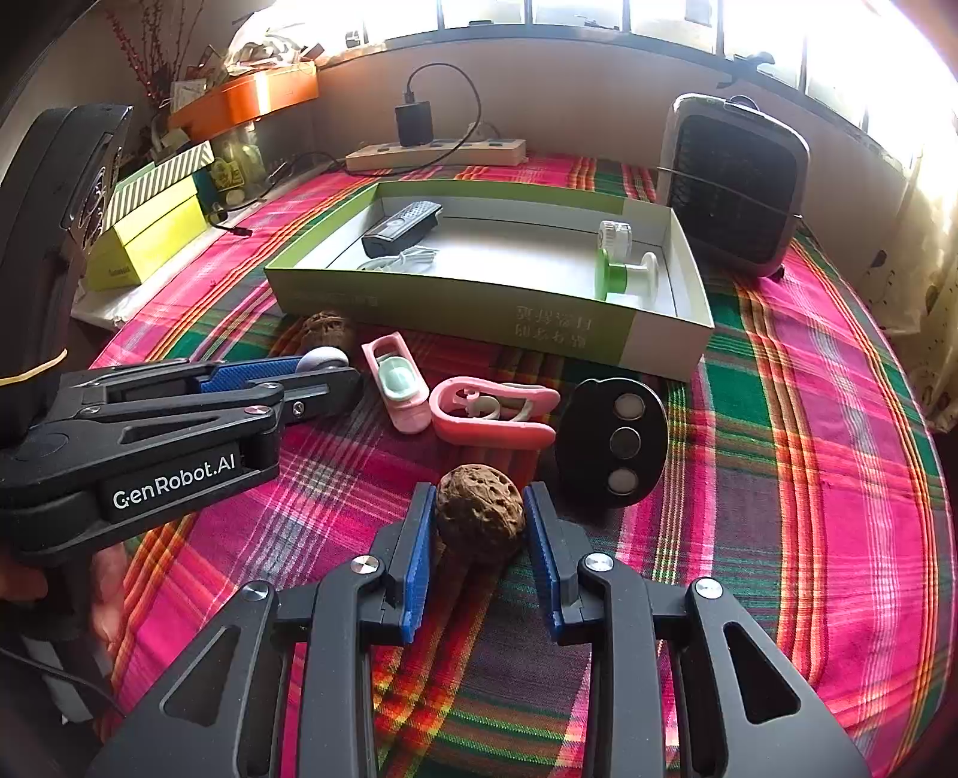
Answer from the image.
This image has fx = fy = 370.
> What would the coordinates of the wrinkled walnut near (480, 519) be in the camera's reference frame (x right, y down, z forward), in cm?
0.1, 3.3, 10.0
> Determine the 3D coordinates of the pink clip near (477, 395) in the camera frame, defined as x right, y down, z forward, and express them in cm.
0.0, -0.2, 14.0
